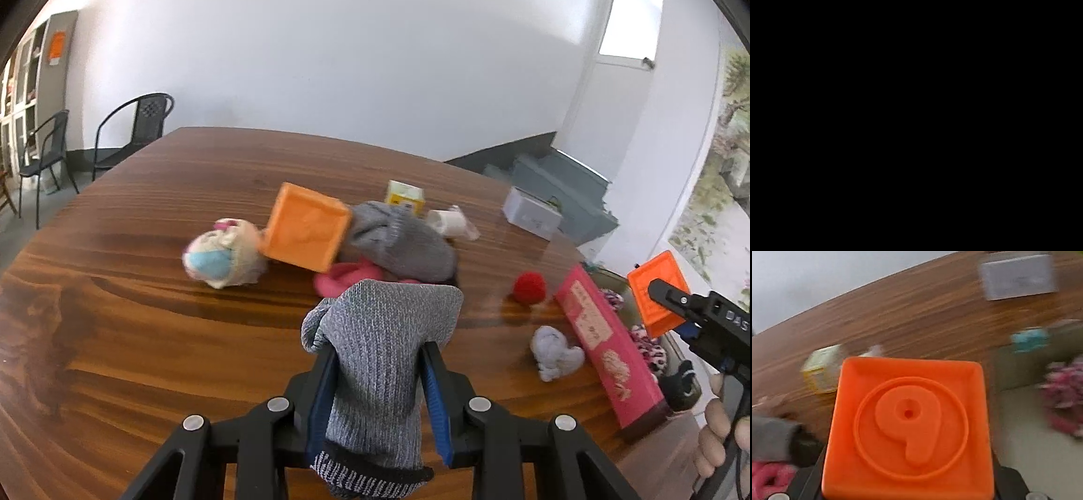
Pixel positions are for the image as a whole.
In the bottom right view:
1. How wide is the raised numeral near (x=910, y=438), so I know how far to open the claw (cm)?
About 2 centimeters.
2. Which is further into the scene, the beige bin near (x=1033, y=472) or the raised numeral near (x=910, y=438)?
The beige bin.
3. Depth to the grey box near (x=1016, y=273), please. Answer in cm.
About 40 centimeters.
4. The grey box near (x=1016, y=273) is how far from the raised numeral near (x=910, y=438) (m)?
About 0.38 meters.
